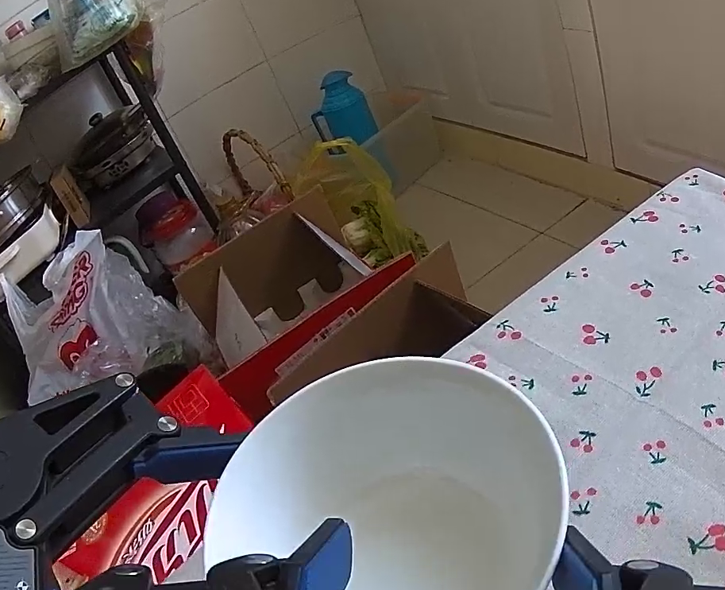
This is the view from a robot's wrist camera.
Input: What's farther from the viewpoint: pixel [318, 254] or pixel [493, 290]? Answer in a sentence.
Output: Pixel [493, 290] is further.
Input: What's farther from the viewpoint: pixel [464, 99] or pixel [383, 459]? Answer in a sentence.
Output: Pixel [464, 99] is further.
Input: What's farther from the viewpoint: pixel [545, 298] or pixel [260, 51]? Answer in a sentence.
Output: Pixel [260, 51] is further.
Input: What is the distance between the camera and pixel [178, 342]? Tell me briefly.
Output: About 109.2 cm from the camera.
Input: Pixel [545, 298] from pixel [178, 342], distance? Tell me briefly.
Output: Close to 89.6 cm.
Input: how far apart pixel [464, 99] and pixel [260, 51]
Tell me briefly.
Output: Estimated: 58.5 cm.
